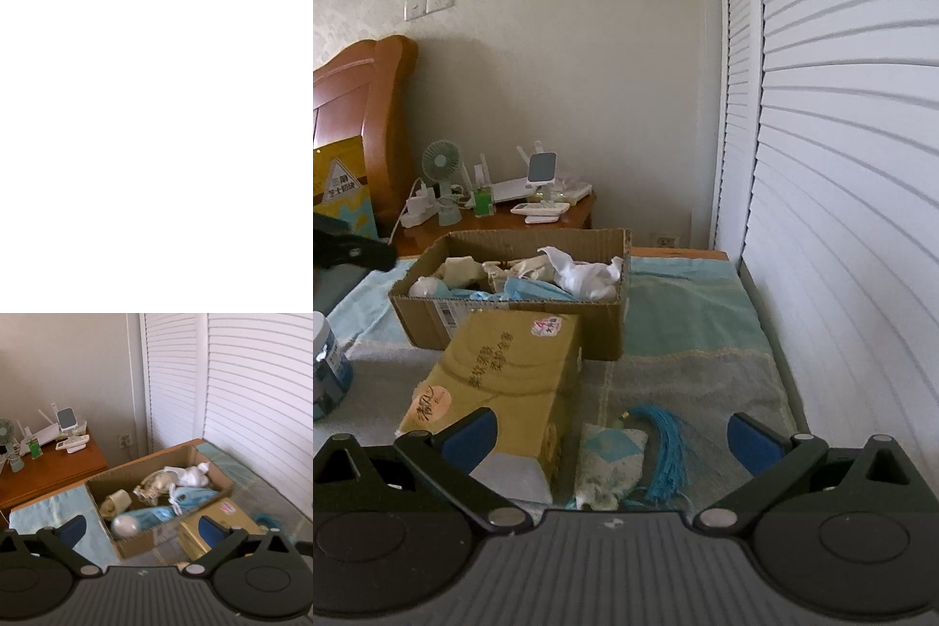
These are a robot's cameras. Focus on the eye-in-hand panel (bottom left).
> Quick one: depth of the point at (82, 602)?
1.6 inches
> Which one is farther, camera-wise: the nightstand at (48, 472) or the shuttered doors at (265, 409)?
the nightstand
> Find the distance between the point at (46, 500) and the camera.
13.7 inches
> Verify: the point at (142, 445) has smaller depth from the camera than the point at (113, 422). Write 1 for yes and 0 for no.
0
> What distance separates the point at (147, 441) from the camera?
41.6 inches
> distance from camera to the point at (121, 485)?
13.1 inches
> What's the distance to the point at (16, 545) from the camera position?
2.3 inches
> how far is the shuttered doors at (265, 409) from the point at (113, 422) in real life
29.9 inches
